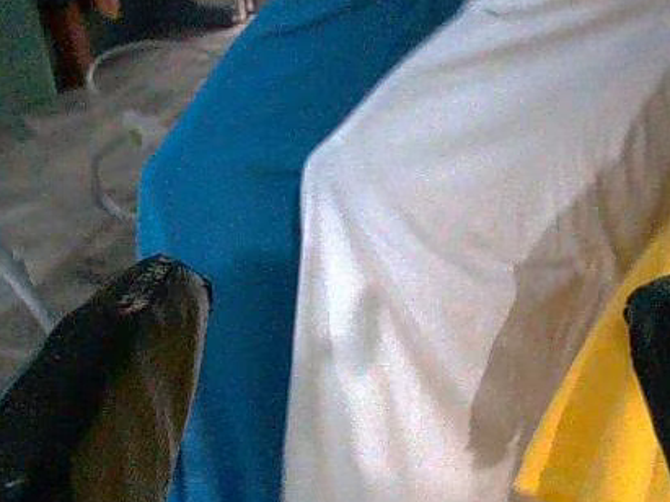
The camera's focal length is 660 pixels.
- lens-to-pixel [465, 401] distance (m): 0.509
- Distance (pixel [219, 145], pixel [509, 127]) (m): 0.192
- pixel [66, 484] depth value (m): 0.064
